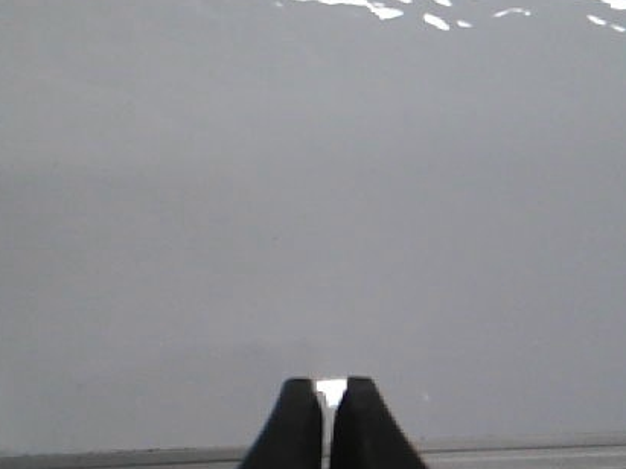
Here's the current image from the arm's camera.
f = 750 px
Looking through the camera, the whiteboard at (300, 159) is about 16.8 cm away.
I need to move sideways to line up with the whiteboard at (300, 159), and the move is 0.6 cm to the left.
In my own camera frame, to point at the whiteboard at (300, 159) I have to go up.
